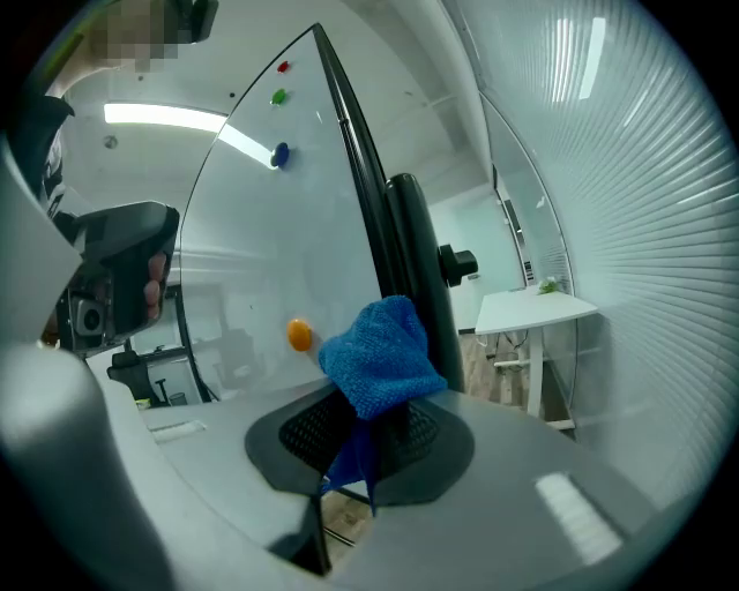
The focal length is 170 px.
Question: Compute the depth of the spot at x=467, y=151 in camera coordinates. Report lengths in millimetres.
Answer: 2044 millimetres

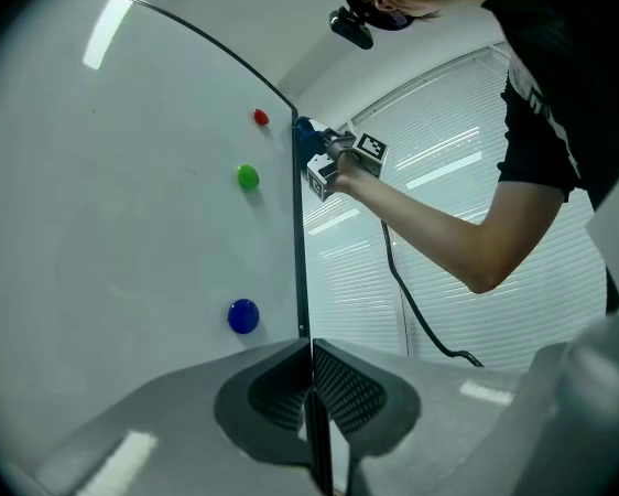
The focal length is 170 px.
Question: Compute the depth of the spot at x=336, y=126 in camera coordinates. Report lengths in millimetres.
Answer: 1051 millimetres

